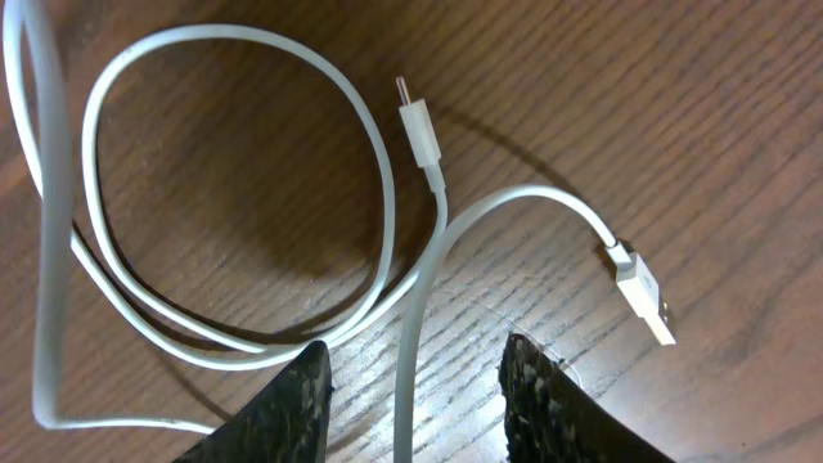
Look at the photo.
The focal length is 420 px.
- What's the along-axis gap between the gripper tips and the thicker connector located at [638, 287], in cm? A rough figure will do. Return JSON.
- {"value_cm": 3}
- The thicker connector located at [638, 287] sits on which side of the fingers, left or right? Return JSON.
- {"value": "right"}
